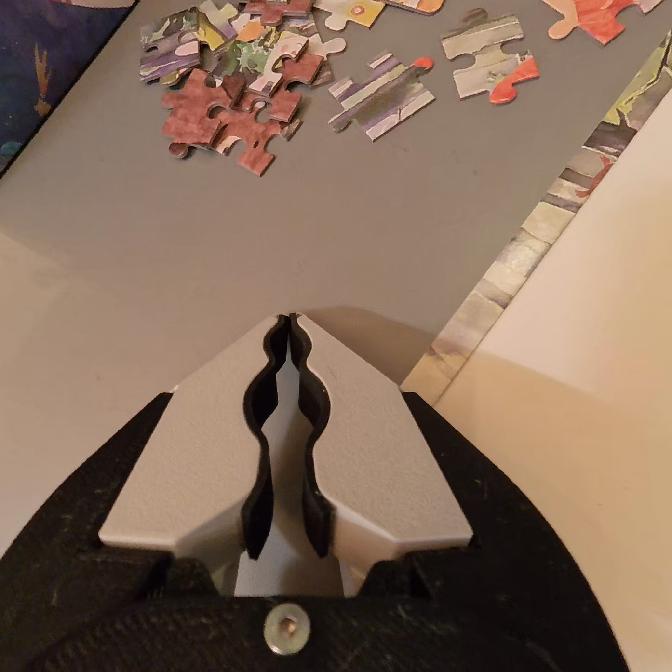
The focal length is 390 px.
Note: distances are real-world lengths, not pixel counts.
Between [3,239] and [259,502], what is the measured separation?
0.19 m

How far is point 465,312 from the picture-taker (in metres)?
0.15

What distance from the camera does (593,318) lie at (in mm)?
147

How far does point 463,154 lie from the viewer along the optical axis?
6.60 inches

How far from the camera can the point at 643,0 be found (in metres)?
0.18

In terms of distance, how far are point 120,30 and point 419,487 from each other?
0.26m

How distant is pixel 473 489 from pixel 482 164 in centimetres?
13.5

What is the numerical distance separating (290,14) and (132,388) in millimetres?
182

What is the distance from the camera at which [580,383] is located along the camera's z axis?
5.54 inches

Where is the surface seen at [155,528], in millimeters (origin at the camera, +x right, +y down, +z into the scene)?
(-31, 33, 61)

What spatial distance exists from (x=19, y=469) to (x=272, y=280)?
0.421 ft

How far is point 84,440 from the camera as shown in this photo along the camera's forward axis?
14.3cm

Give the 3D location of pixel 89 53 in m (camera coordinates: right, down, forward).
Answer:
(-0.125, -0.141, 0.194)

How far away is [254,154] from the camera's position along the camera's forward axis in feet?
0.57

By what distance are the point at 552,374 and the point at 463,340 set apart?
1.22 inches

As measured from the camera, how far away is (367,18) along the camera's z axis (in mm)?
189

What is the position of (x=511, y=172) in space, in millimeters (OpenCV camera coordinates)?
(66, -62, 164)

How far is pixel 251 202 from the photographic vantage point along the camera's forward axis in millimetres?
168
